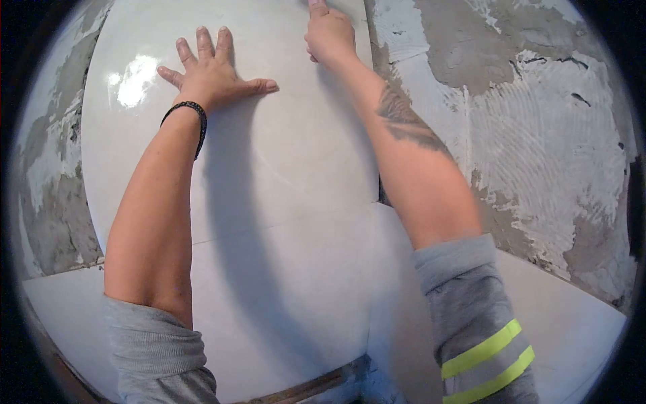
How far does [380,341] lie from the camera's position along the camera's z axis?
0.613 metres

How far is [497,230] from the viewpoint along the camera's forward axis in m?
0.225

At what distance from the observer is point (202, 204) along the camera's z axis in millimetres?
275

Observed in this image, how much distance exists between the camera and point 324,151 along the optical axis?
38.2cm

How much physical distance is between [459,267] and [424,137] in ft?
0.413

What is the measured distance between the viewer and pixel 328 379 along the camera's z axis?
0.614 metres

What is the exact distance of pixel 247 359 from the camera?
38.9 centimetres

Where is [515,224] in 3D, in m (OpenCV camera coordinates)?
(0.259, 0.022, 0.197)

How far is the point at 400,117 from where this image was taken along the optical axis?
0.620ft

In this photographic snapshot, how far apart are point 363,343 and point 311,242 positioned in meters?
0.495

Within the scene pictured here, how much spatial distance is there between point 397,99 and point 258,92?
8.26 inches

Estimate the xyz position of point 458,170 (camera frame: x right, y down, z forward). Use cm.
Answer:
(12.7, -3.6, 17.0)

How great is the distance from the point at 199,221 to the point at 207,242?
1.56 inches

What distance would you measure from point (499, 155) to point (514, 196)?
0.061 metres

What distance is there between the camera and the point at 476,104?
215mm

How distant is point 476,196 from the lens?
25.5 centimetres

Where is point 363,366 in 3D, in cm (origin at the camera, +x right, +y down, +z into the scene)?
(15.2, 67.6, 68.8)
